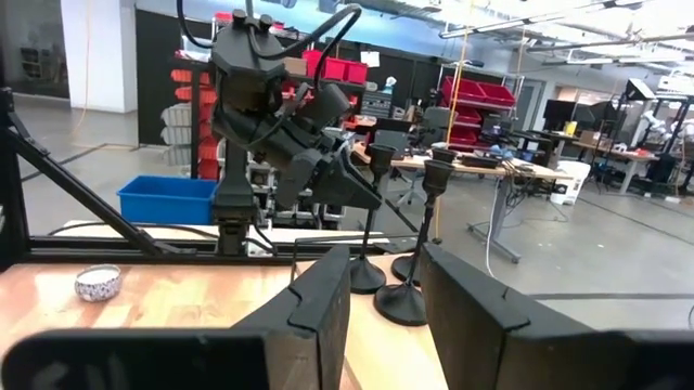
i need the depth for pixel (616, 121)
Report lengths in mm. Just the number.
5668
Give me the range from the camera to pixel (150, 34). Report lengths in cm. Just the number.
419.3
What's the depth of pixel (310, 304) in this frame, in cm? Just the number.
6.7
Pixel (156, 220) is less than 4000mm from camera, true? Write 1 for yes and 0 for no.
1
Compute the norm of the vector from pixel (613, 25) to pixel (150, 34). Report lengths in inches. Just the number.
247.8
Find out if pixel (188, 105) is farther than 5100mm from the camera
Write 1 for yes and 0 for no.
0
